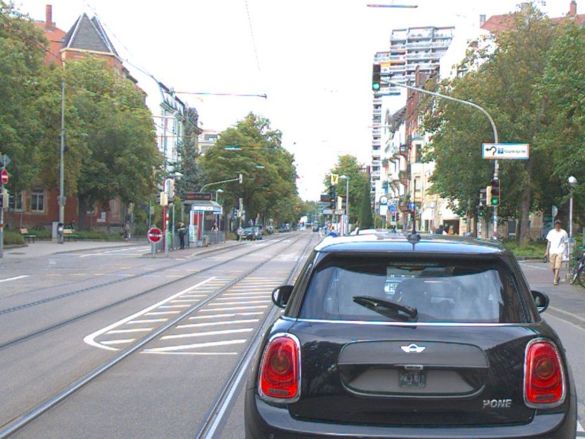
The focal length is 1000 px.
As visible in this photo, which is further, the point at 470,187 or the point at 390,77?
the point at 470,187

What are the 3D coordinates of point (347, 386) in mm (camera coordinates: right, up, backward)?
(242, -695, -4375)

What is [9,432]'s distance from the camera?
292 inches

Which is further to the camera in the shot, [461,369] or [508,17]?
[508,17]

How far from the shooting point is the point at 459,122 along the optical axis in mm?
52261

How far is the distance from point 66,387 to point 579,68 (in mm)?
13341

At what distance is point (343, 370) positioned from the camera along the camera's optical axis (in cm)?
470

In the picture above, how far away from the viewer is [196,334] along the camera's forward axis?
14.3m

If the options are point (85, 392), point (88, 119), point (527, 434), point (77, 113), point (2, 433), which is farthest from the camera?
point (88, 119)

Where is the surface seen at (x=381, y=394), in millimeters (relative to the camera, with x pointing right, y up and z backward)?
(407, -768, -4565)

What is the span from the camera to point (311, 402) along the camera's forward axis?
15.1ft

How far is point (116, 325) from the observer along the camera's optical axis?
15.6 meters

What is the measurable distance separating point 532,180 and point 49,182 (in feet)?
131

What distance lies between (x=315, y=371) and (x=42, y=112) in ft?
233

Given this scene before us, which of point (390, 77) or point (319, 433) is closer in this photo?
point (319, 433)

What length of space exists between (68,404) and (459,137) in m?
44.0

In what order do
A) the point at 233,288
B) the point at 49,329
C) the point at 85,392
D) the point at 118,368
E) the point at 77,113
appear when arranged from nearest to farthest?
the point at 85,392
the point at 118,368
the point at 49,329
the point at 233,288
the point at 77,113

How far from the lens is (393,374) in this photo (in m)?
4.59

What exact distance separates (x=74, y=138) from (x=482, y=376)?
7036 centimetres

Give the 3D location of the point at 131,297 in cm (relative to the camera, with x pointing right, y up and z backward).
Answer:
(-340, -158, -2185)

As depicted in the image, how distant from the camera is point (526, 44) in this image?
59350 millimetres

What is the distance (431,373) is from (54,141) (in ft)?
232

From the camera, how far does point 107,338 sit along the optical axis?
543 inches
